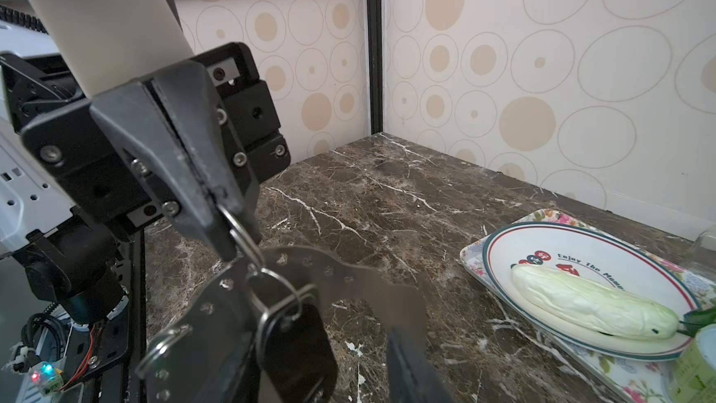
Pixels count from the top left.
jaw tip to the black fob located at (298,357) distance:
2 centimetres
